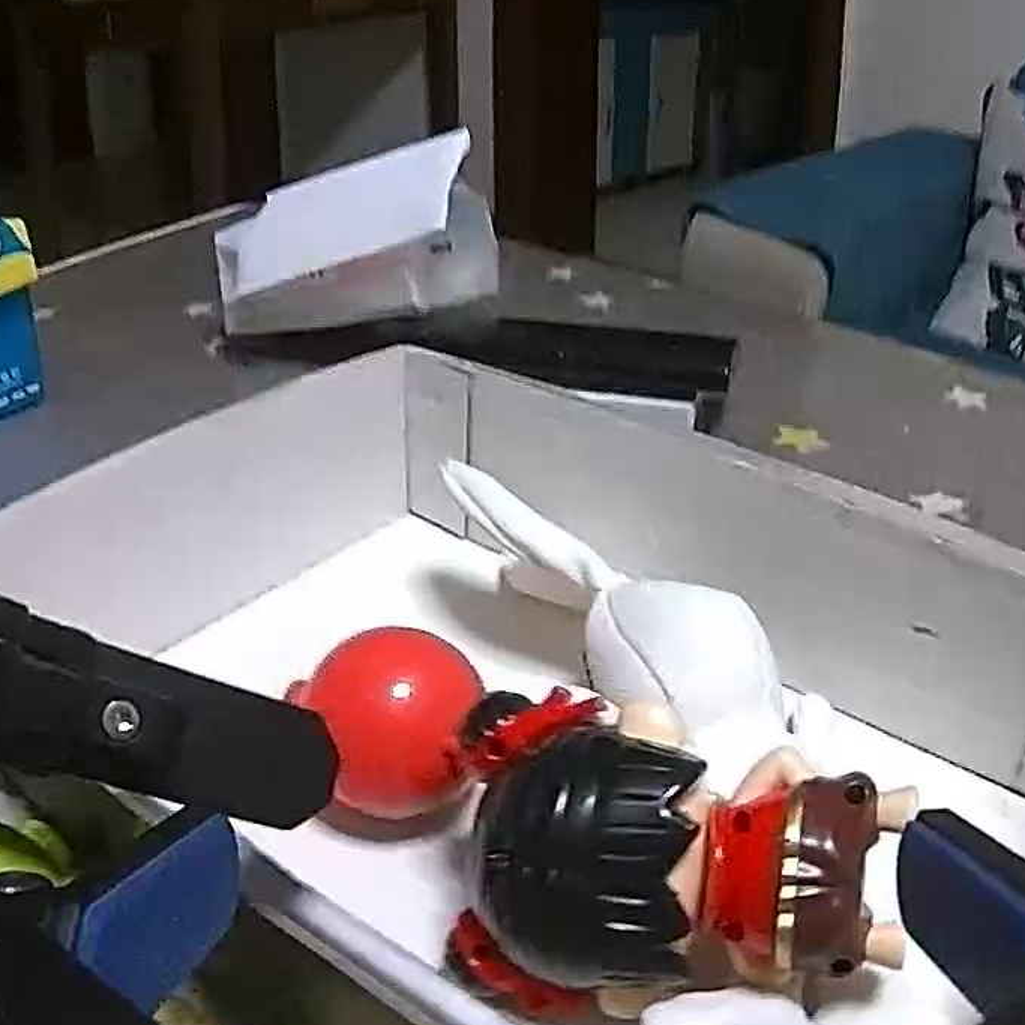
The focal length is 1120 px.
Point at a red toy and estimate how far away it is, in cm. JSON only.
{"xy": [395, 692], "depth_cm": 26.6}
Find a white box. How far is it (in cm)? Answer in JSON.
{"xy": [986, 679], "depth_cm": 29.1}
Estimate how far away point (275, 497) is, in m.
0.37
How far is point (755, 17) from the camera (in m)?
3.46
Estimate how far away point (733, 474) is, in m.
0.32
